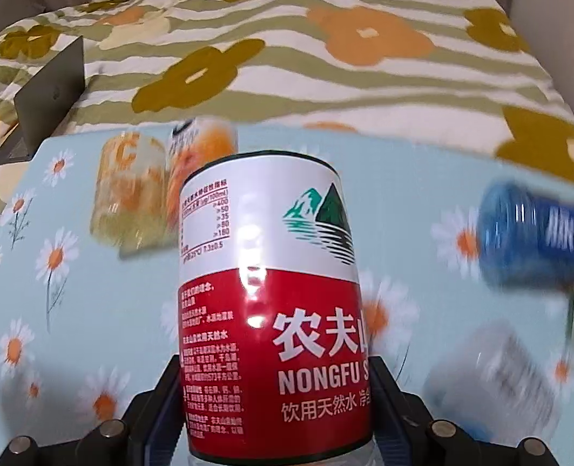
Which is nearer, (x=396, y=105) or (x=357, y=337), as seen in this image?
(x=357, y=337)

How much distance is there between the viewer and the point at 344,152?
27.2 cm

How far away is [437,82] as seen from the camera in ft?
1.814

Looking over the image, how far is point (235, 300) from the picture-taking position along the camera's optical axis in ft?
0.277

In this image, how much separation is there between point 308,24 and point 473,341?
28.71 inches

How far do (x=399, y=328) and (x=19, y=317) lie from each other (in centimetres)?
34.0

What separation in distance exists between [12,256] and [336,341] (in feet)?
1.217

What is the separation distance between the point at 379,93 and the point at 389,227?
0.389m

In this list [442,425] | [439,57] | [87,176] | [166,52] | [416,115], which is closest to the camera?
[442,425]

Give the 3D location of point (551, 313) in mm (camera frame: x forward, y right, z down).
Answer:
(190, 206, 52)

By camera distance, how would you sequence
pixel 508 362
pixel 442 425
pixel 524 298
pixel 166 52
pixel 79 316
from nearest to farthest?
pixel 442 425
pixel 508 362
pixel 524 298
pixel 79 316
pixel 166 52

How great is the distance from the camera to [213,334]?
0.083m

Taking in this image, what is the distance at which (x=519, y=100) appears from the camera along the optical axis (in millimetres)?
436

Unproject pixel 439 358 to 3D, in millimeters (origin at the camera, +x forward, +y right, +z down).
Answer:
(190, 102, 79)

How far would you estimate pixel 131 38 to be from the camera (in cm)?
79.1

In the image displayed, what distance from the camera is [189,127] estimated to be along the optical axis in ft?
0.751

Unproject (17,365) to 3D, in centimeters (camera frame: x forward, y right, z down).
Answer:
(21.6, -25.6, 11.5)

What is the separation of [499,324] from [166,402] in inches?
8.59

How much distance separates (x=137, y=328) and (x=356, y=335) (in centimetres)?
19.0

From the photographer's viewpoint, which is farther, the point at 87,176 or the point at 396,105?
the point at 396,105

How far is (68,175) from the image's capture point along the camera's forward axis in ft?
1.023

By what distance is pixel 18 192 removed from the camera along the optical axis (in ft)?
1.049

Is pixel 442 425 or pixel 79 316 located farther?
pixel 79 316
